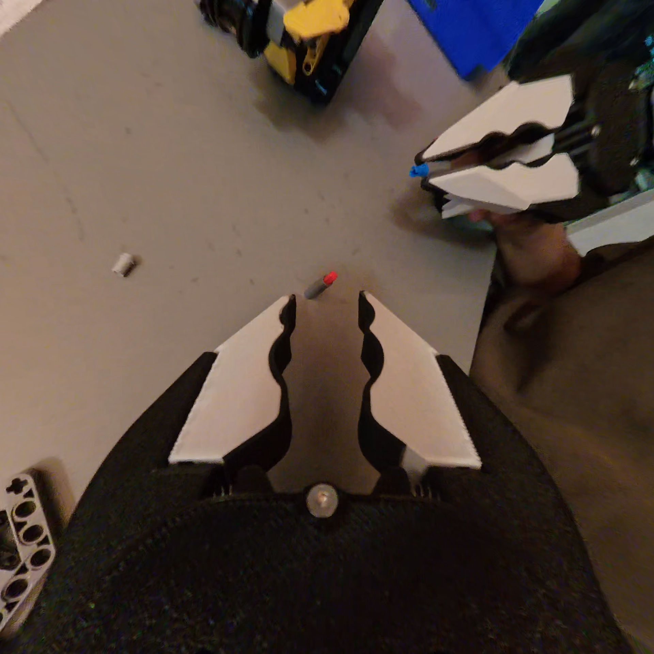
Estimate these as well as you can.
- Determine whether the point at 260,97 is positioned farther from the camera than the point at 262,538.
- Yes.
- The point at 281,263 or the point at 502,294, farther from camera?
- The point at 502,294.
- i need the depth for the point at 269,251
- 16.7 cm.
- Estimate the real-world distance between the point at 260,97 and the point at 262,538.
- 24.6 cm.
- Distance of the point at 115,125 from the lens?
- 13.9 cm.
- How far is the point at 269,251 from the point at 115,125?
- 9.5 cm.
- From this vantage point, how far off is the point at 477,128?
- 14.0 cm.
